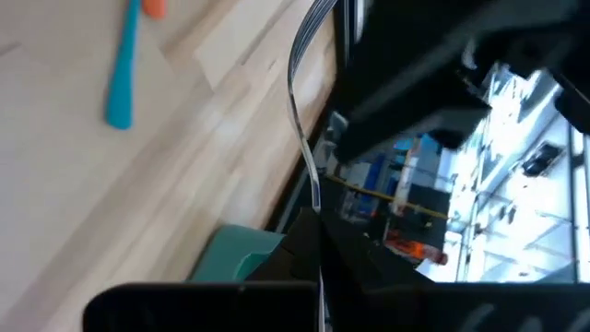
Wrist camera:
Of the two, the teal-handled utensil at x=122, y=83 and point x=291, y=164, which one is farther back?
point x=291, y=164
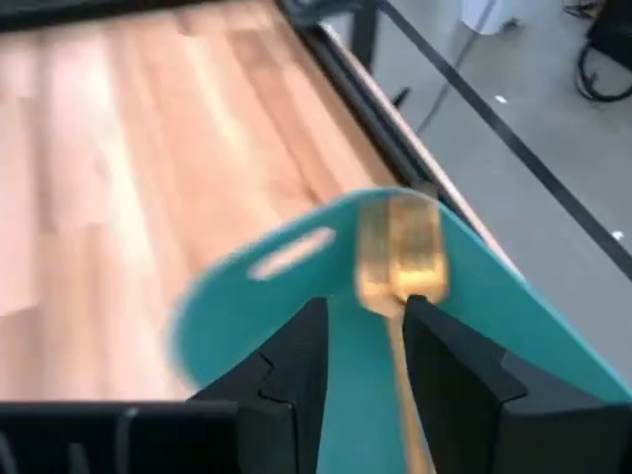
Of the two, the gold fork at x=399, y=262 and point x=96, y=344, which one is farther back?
point x=96, y=344
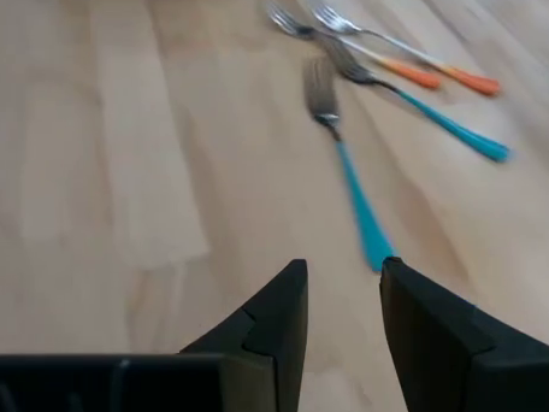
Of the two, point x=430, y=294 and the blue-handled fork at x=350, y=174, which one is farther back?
the blue-handled fork at x=350, y=174
